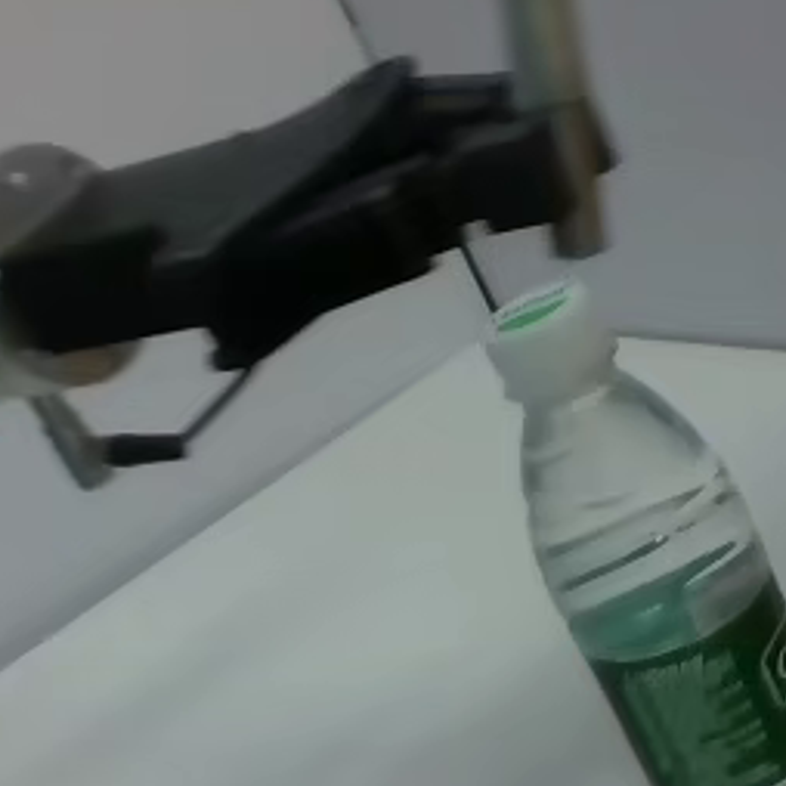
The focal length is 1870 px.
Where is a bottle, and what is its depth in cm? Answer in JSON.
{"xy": [645, 536], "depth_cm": 50.0}
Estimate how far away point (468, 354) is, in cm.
105.6
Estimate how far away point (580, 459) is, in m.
0.497
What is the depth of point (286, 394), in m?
1.023
